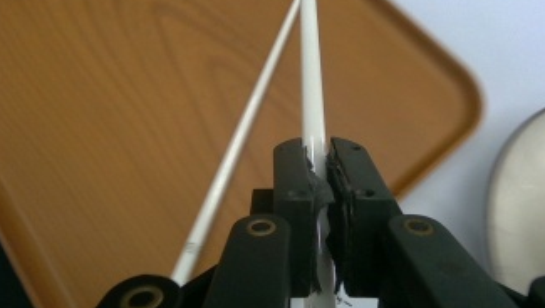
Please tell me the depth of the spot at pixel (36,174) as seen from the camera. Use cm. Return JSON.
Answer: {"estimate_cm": 20.5}
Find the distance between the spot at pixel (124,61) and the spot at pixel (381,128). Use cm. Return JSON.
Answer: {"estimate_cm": 16.5}
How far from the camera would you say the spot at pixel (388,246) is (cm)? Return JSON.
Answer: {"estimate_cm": 6.9}
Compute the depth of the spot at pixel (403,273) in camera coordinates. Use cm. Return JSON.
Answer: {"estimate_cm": 6.2}
